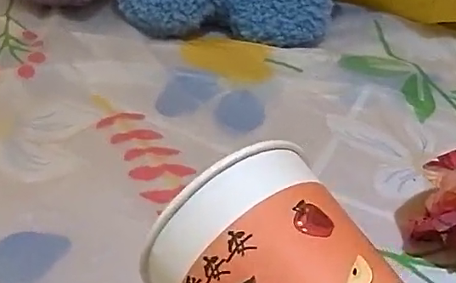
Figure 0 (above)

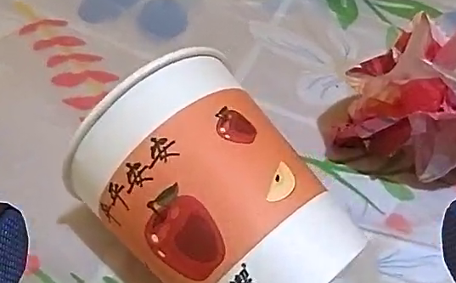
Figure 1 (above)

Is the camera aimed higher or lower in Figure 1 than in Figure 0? Lower
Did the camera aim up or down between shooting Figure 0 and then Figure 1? Down
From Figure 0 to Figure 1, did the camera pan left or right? Right
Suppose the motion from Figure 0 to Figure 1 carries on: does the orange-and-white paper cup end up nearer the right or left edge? Left
